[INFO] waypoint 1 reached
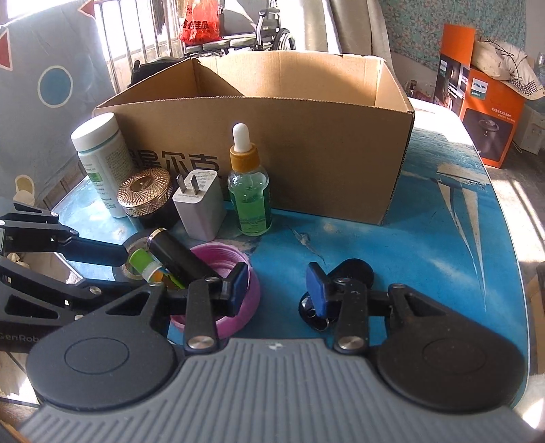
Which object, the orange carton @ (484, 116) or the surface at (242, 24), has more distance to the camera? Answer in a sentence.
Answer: The surface at (242, 24) is more distant.
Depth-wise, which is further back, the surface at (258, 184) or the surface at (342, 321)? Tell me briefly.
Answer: The surface at (258, 184), I'd say.
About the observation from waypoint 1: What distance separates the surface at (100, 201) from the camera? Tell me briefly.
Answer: Maybe 10.8 in.
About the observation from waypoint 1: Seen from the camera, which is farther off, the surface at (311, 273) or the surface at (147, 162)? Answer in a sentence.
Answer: The farther one is the surface at (147, 162).
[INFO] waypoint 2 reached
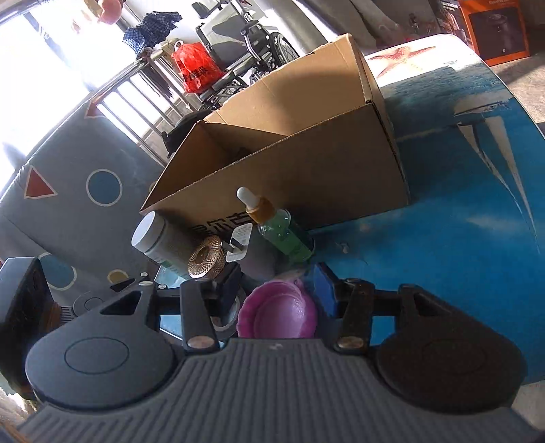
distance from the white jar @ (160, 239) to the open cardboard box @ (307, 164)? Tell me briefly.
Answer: 7.8 in
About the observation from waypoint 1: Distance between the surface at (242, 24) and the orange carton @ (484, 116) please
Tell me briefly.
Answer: ~66.3 in
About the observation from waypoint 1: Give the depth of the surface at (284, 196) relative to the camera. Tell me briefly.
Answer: Maybe 9.4 in.
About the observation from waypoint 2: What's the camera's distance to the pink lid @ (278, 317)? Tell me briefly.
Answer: Roughly 8.6 in.
